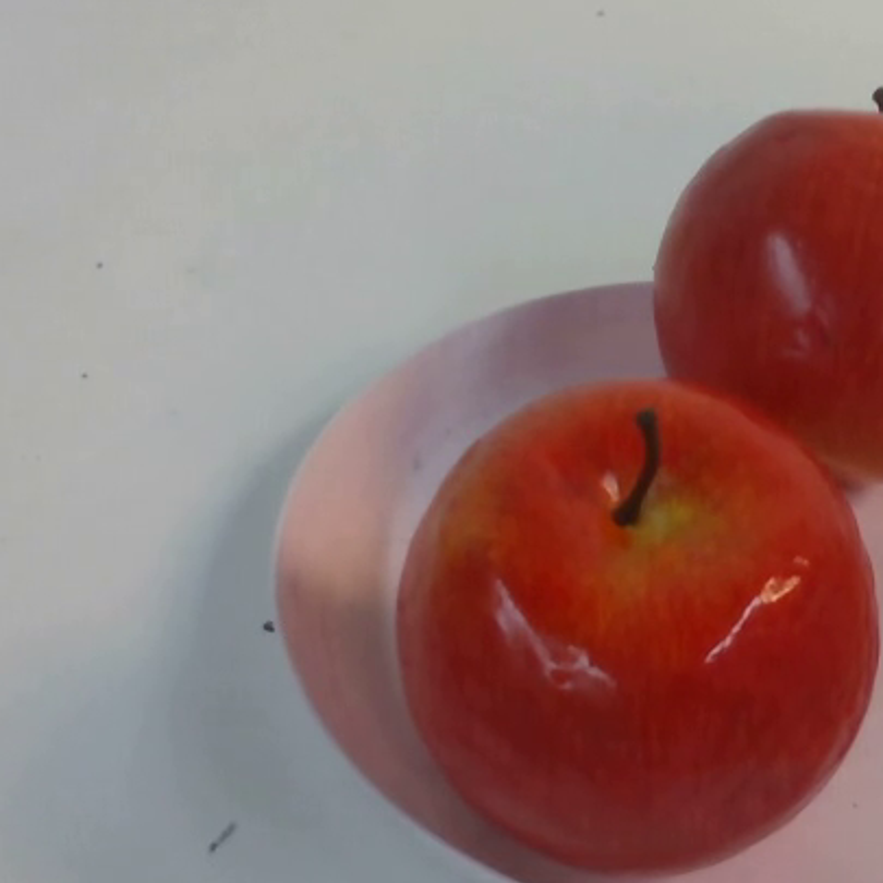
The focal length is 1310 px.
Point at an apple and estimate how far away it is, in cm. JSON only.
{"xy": [639, 626], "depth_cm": 18.7}
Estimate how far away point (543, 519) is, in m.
0.196
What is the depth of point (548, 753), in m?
0.192
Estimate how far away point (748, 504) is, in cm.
19.7
